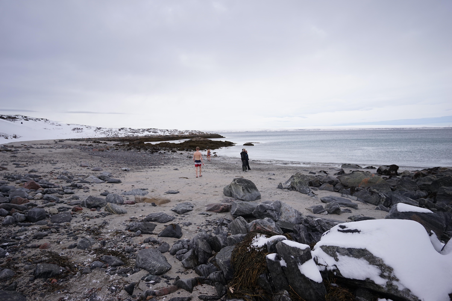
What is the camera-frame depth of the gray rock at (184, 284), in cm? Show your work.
Edge pixels: (175, 282), (197, 282)
Actual span parallel to the image plane ≈ 24.6 cm
Span in the image = 197 − 175 = 22 px
Focal length ≈ 210 px
Depth = focal length × actual span ÷ span in the image = 210 × 24.6 ÷ 22 = 234.8 cm
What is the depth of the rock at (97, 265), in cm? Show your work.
Edge pixels: (90, 266), (104, 264)
Actual span parallel to the image plane ≈ 21.5 cm
Span in the image = √((104 − 90)² + (266 − 264)²) = 14 px
Depth = focal length × actual span ÷ span in the image = 210 × 21.5 ÷ 14 = 322.5 cm
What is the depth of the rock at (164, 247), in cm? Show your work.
Edge pixels: (160, 251), (168, 244)
Actual span parallel to the image plane ≈ 17.7 cm
Span in the image = √((168 − 160)² + (251 − 244)²) = 11 px
Depth = focal length × actual span ÷ span in the image = 210 × 17.7 ÷ 11 = 337.9 cm
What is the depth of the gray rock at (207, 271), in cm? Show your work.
Edge pixels: (197, 274), (212, 264)
Actual span parallel to the image plane ≈ 23.7 cm
Span in the image = √((212 − 197)² + (274 − 264)²) = 18 px
Depth = focal length × actual span ÷ span in the image = 210 × 23.7 ÷ 18 = 276.5 cm
